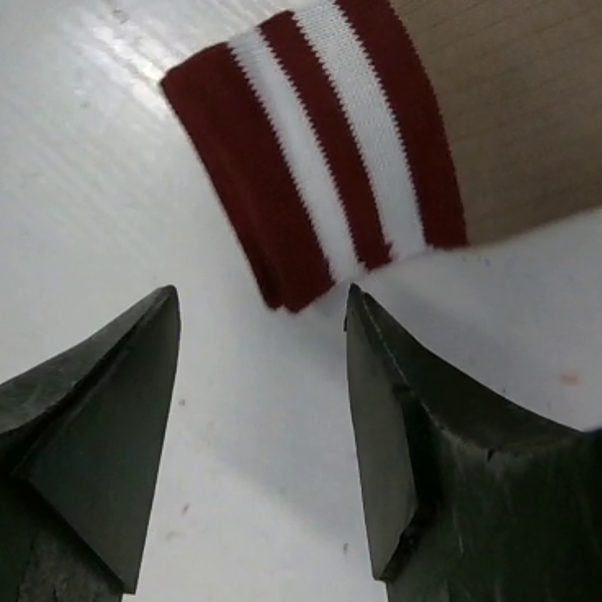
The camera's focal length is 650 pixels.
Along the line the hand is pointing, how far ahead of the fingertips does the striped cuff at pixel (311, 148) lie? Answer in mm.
43 millimeters

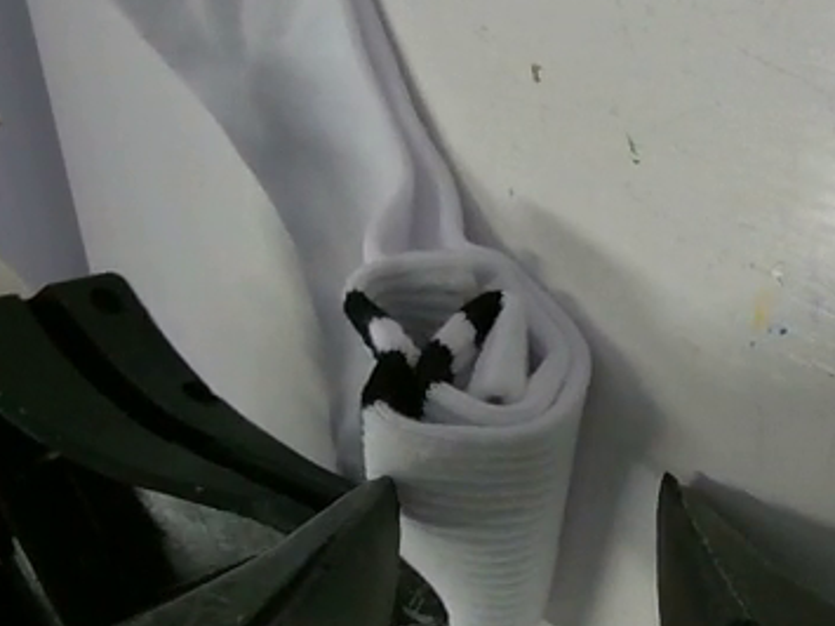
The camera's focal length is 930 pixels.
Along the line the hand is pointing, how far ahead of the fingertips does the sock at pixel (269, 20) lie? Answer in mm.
112 millimeters

